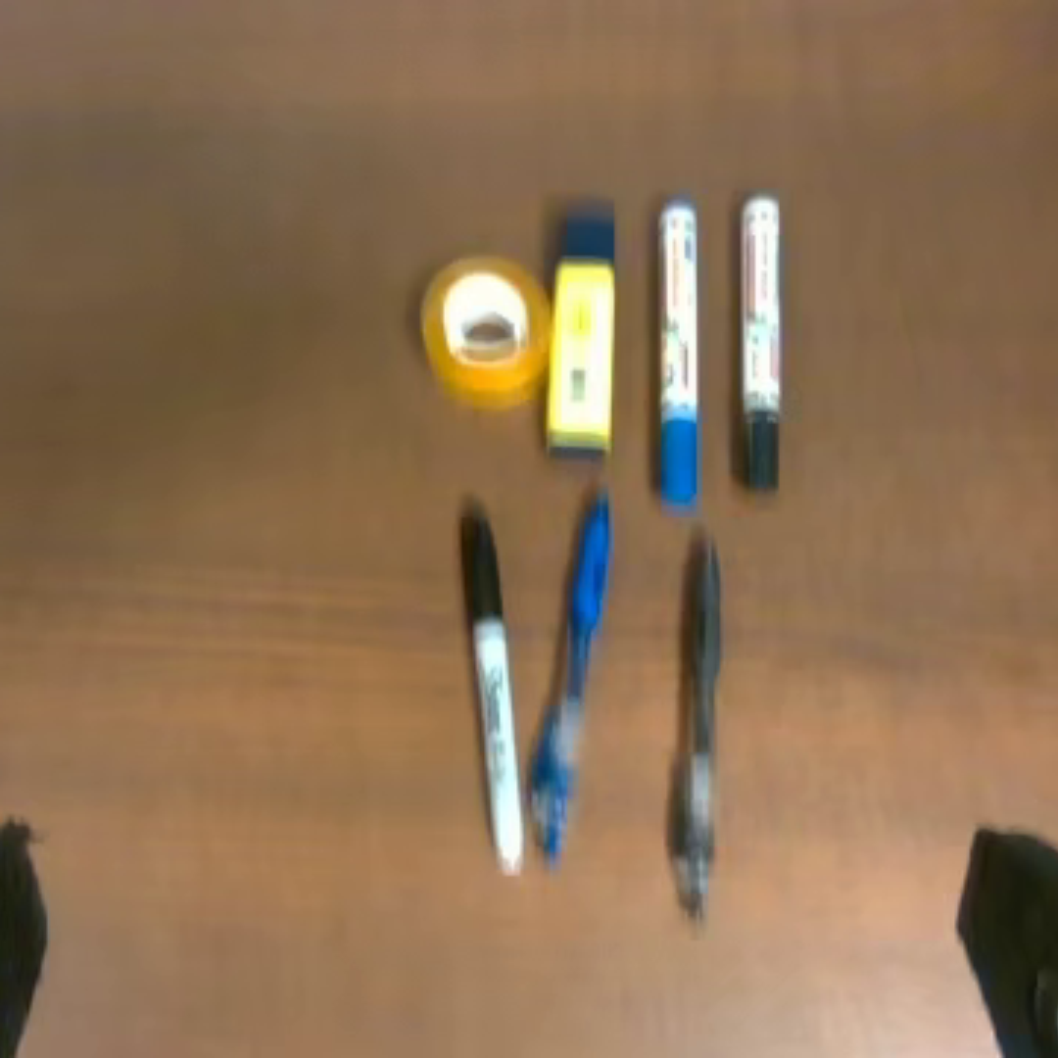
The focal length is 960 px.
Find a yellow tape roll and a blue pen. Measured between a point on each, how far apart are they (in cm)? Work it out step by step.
Yellow tape roll: pixel (483, 304), depth ≈ 41.0 cm
Blue pen: pixel (556, 759), depth ≈ 35.8 cm
Offset across the image ≈ 18.5 cm
Depth offset = 41.0 - 35.8 = 5.2 cm
Total distance = √(offset across the image² + depth offset²) = √(18.5² + 5.2²) = 19.2 cm
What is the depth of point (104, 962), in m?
0.348
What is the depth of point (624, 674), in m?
0.374
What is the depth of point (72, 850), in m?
0.360
